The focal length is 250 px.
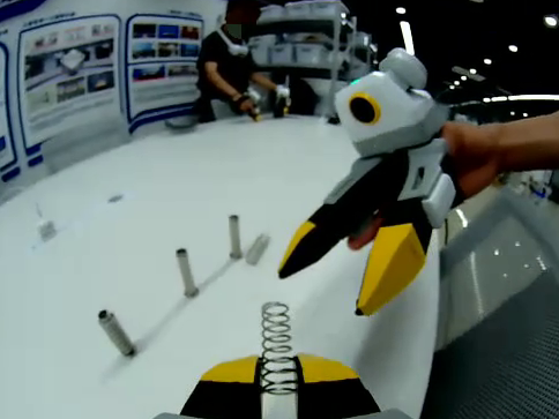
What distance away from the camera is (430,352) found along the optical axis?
0.594ft

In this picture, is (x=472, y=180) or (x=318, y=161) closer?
(x=472, y=180)

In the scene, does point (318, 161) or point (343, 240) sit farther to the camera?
point (318, 161)

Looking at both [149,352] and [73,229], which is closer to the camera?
[149,352]

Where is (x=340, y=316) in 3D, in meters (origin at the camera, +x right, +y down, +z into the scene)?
(0.063, 0.107, 0.226)

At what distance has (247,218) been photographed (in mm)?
388

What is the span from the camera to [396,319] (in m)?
0.222

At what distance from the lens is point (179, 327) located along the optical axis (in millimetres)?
202

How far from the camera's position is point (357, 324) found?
217 mm

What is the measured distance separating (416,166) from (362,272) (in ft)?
0.585

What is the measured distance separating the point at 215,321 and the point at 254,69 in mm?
1658

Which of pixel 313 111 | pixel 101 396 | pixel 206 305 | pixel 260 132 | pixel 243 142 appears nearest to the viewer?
pixel 101 396

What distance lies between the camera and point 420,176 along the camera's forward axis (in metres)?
0.140

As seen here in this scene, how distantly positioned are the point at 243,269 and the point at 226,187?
9.79 inches

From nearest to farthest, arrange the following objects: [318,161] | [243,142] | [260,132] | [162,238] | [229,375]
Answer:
[229,375], [162,238], [318,161], [243,142], [260,132]

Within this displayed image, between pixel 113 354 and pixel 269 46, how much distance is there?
299.7 cm

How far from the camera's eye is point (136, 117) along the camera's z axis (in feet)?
6.336

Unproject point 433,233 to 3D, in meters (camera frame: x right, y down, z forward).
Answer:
(0.281, 0.035, 0.382)

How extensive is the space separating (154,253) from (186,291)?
0.098m

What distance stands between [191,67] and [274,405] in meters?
2.885

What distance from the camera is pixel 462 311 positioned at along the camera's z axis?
0.236 metres

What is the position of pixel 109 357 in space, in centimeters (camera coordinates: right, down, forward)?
(-16.0, 13.2, 15.6)

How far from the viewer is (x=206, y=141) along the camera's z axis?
0.894m
